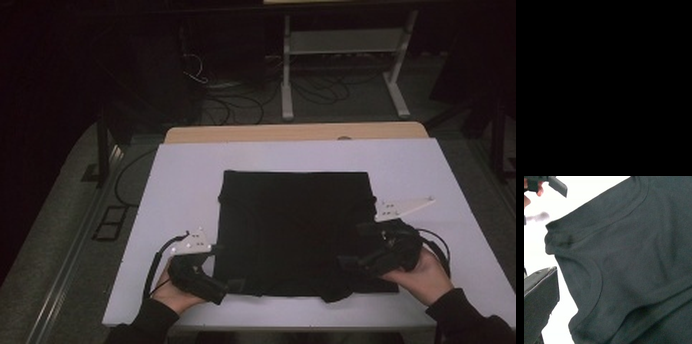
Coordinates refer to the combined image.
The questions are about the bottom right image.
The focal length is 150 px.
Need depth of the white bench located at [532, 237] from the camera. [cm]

32.2 centimeters

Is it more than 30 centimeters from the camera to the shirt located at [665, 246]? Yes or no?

no

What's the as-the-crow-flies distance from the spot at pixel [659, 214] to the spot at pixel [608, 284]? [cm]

14.7 centimeters

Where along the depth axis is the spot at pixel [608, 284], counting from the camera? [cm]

20.3 centimeters

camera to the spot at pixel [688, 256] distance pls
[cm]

19.2 centimeters

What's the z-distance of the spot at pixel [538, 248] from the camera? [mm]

296 millimeters

